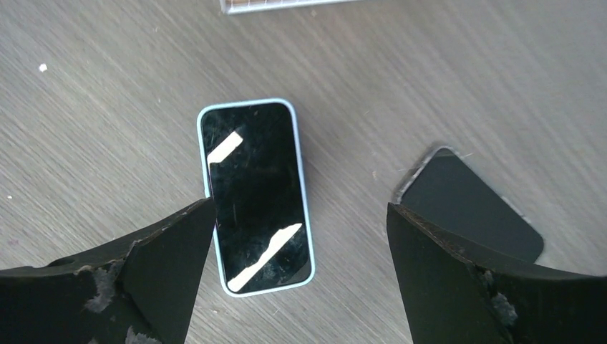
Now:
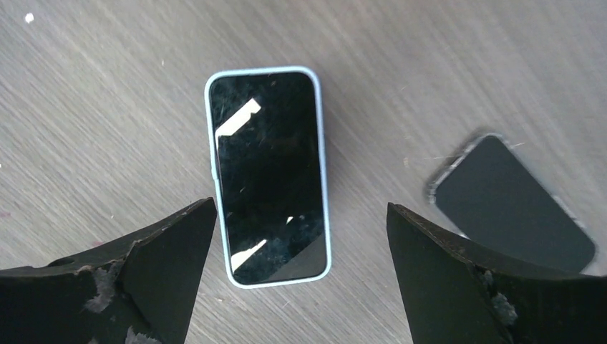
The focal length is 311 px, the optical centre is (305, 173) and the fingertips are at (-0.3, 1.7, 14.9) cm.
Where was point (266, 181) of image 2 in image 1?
[253, 198]
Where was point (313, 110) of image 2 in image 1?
[291, 134]
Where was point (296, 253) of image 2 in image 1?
[283, 261]
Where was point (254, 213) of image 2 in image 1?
[244, 227]
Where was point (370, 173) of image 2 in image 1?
[344, 186]
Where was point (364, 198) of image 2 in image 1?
[340, 209]
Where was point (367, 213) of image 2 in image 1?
[344, 222]
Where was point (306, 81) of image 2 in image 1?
[283, 110]
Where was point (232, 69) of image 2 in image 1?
[220, 103]
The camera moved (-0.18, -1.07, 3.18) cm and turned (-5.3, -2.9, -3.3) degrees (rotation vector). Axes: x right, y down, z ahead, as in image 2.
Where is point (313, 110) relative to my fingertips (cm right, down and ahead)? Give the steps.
Match in image 1: (291, 134)
Lens distortion: small
Without the rotation = (291, 134) rotated by (5.3, 2.9, 3.3) degrees = (310, 104)
Parallax in y = 104 - 110 = -6 px, too small to triangulate
Estimated depth ≈ 20.7 cm
Right of the camera = (x - centre x) * depth / focal length = (313 - 305) * 20.7 / 311 = 0.5 cm
Down from the camera = (y - centre y) * depth / focal length = (110 - 173) * 20.7 / 311 = -4.2 cm
Offset = (right, down, depth) - fingertips = (0.5, -4.2, 20.7) - (-0.3, 1.7, 14.9) = (0.8, -5.9, 5.8) cm
Would the fingertips close on that exact spot? no
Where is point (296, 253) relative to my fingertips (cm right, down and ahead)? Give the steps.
Match in image 1: (283, 261)
Lens distortion: small
Without the rotation = (283, 261) rotated by (5.3, 2.9, 3.3) degrees = (295, 230)
Parallax in y = 230 - 253 = -23 px
Pixels from centre = 230 - 173 = 57 px
Depth = (focal length * move down - pixels from centre * move ahead) / parallax = (311 * (-1.07) - 57 * 3.18) / (-23) = (-332.77 - 181.26) / (-23) = -514.03 / (-23) = 22.3 cm
Right of the camera = (x - centre x) * depth / focal length = (296 - 305) * 22.3 / 311 = -0.6 cm
Down from the camera = (y - centre y) * depth / focal length = (253 - 173) * 22.3 / 311 = 5.7 cm
Offset = (right, down, depth) - fingertips = (-0.6, 5.7, 22.3) - (-0.3, 1.7, 14.9) = (-0.3, 4.0, 7.4) cm
Would the fingertips close on that exact spot? no
